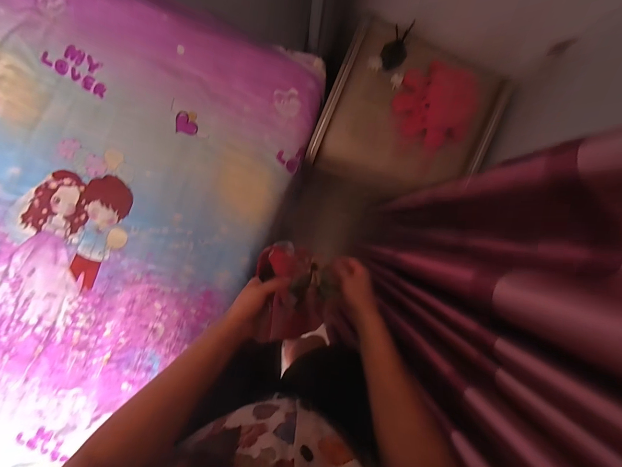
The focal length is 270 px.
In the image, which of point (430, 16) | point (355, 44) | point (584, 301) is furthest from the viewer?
point (355, 44)

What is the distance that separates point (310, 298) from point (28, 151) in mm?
793

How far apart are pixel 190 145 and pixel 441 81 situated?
618mm

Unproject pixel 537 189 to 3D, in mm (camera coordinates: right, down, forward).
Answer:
(315, -62, 378)

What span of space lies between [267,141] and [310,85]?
6.79 inches

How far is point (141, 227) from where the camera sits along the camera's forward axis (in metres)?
0.675

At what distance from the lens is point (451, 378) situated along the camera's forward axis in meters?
0.356

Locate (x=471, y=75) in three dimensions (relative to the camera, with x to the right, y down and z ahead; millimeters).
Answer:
(364, -357, 617)

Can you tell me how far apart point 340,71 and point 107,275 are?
30.93 inches

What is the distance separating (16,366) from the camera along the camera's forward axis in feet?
2.268

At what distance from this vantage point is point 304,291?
0.421 metres

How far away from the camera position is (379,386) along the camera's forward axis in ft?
1.190

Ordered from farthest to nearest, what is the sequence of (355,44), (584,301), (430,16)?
1. (355,44)
2. (430,16)
3. (584,301)

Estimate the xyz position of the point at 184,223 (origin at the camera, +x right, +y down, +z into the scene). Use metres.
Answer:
(-0.317, -0.025, 0.681)

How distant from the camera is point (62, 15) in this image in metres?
0.646

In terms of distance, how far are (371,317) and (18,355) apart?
2.937 ft

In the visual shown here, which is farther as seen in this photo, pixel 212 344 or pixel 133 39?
pixel 133 39

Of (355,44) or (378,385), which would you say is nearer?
(378,385)

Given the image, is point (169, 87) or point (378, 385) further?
point (169, 87)

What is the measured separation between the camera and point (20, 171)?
67.1 centimetres

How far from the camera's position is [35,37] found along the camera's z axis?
64.3 centimetres

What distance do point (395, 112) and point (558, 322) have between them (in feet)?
1.967

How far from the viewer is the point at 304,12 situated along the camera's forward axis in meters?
0.619
